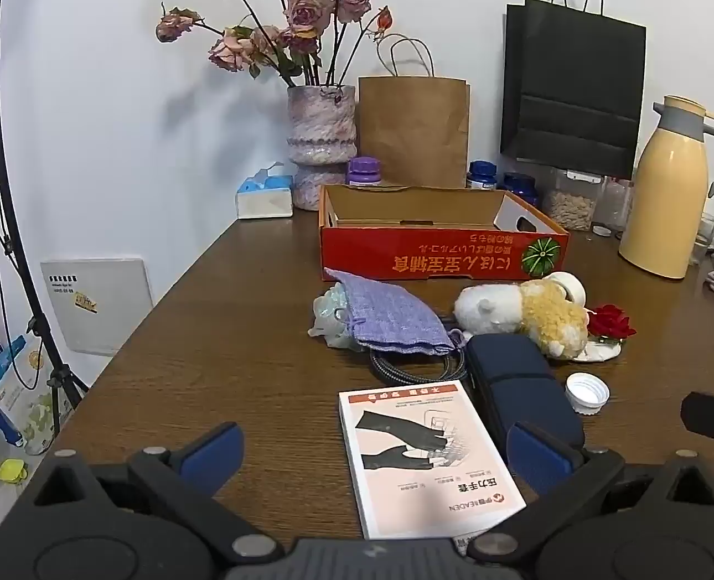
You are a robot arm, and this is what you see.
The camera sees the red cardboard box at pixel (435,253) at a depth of 492 mm.
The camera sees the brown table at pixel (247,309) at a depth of 449 mm.
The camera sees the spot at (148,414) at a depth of 297 mm.
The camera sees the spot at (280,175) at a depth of 812 mm.
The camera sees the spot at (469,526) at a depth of 197 mm.
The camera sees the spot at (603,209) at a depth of 810 mm.
